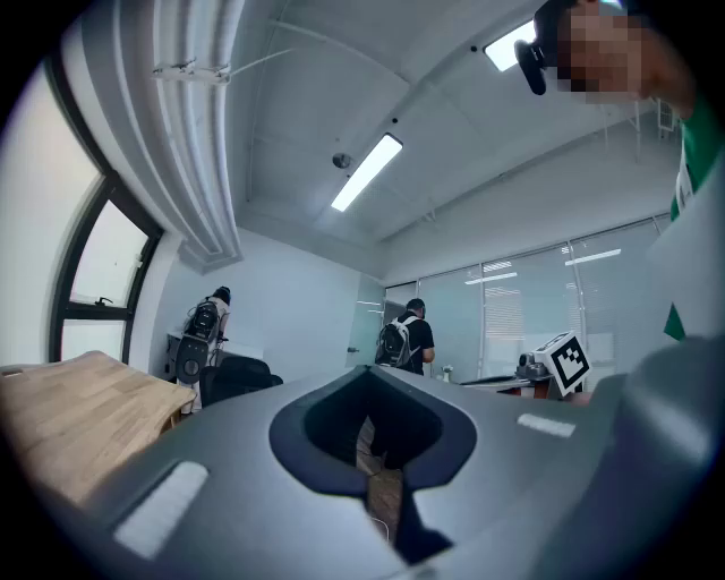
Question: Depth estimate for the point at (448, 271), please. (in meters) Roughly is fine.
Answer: Around 2.42m.

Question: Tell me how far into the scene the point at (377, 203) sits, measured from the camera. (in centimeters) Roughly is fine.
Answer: Around 282cm.

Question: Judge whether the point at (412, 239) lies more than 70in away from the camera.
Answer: yep

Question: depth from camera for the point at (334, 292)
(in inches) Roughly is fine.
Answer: The point at (334, 292) sits about 120in away.

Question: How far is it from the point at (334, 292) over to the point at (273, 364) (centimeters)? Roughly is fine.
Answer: ~156cm

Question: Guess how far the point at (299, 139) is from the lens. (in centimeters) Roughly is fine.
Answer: Roughly 167cm.

